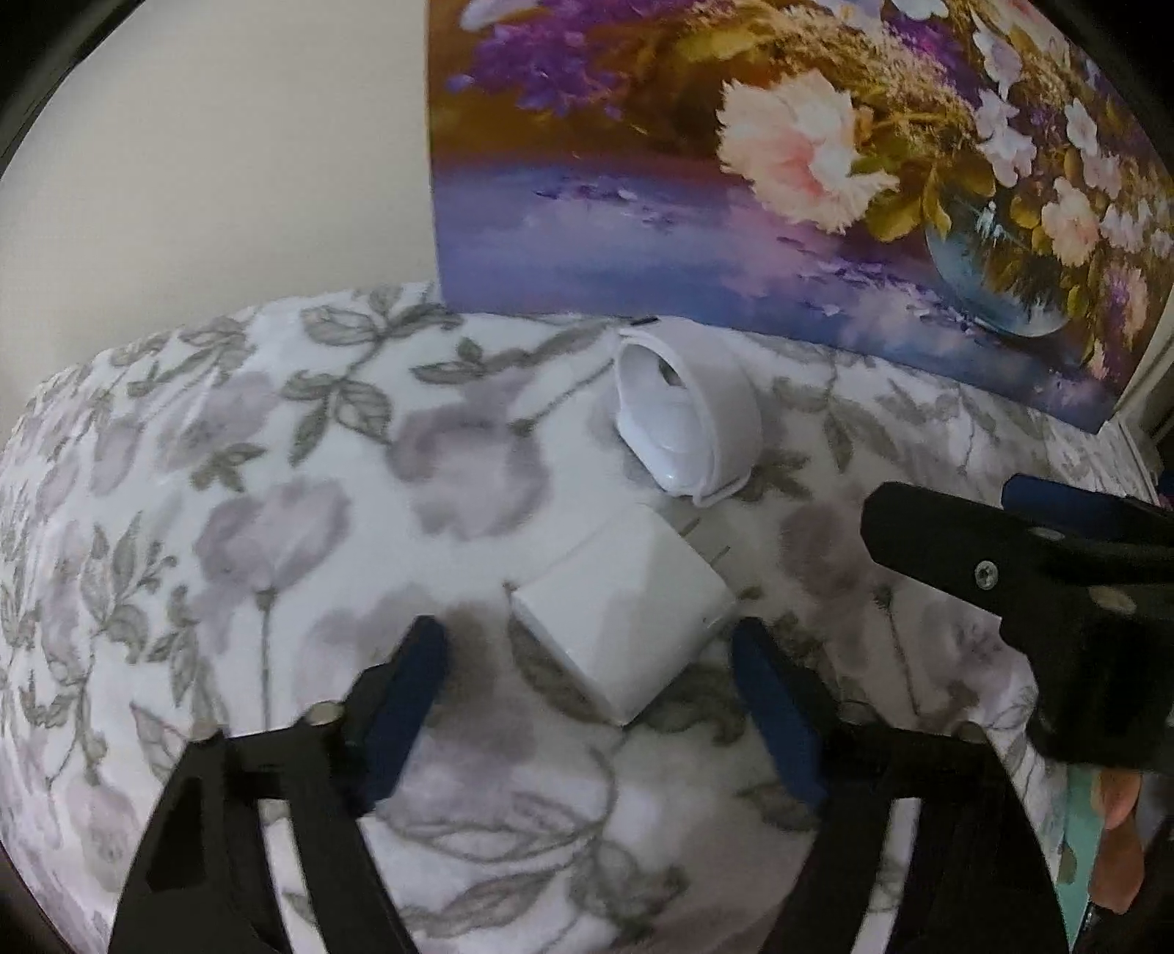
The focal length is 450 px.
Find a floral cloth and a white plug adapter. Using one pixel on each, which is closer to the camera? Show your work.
Floral cloth: at (221, 514), depth ≈ 13.1 cm
White plug adapter: at (621, 624), depth ≈ 10.1 cm
Depths: 10.1 < 13.1
Answer: white plug adapter
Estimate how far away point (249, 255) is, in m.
0.17
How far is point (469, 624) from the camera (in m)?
0.12
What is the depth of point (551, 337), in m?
0.18
